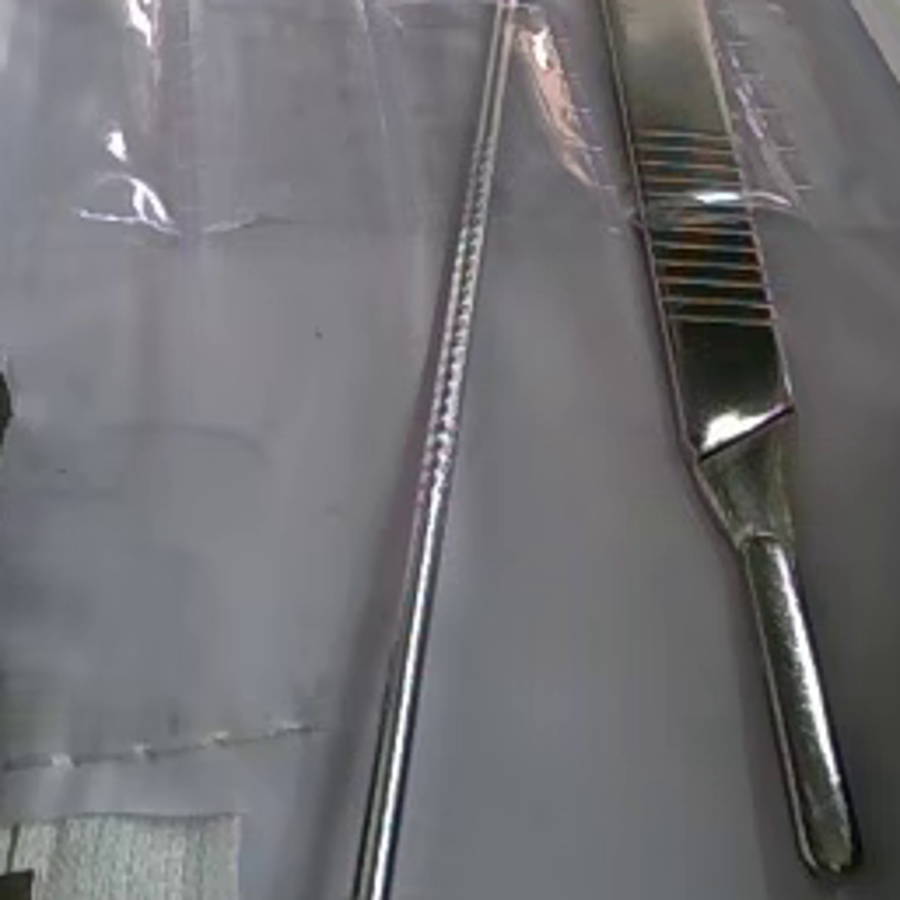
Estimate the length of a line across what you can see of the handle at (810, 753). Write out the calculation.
True span ≈ 2.1 cm
Edge pixels: (766, 538), (835, 874)
Span in pixels = √((835 - 766)² + (874 - 538)²) = 343 px
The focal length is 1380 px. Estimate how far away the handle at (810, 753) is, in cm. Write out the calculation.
Depth = focal length · true span / span in pixels = 1380 · 2.1 / 343 = 8.4 cm
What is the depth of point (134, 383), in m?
0.099
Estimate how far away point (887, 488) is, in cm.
9.6
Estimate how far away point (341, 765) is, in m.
0.083
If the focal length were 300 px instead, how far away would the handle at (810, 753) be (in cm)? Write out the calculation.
Depth = focal length · true span / span in pixels = 300 · 2.1 / 343 = 1.8 cm
